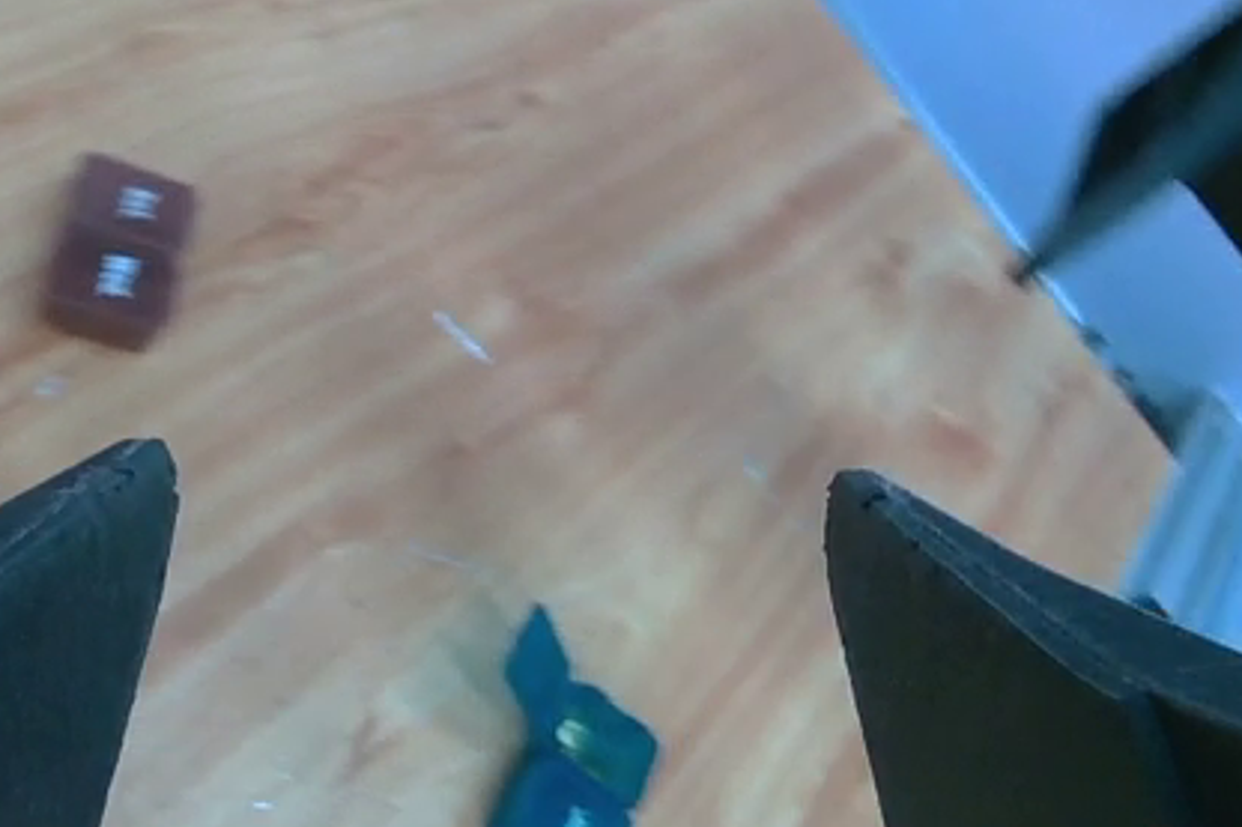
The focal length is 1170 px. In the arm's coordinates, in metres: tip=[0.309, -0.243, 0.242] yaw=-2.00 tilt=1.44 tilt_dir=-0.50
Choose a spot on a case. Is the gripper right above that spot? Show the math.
Case: at (574, 777)
Where the gripper would land: (104, 775)
Gap right in the picture ≈ 0.142 m
Gap up in the picture ≈ 0.012 m
Picture right, in the arm's axes = (cos(yaw), sin(yaw)) = (cos(-2.00), sin(-2.00)) = (-0.416, -0.909)
Picture up, in the arm's axes = (-sin(yaw), cos(yaw)) = (0.909, -0.416)
Move = gap right × picture right + gap up × picture up = 0.142 × (-0.416, -0.909) + 0.012 × (0.909, -0.416) = (-0.048, -0.134) m
New position = tip + move = (0.309, -0.243) + (-0.048, -0.134) = (0.261, -0.377) m
Length of the move = √((-0.048)² + (-0.134)²) = 0.142 m
Lined up (within 0.02 m)? 0.142 ≥ 0.02, so no
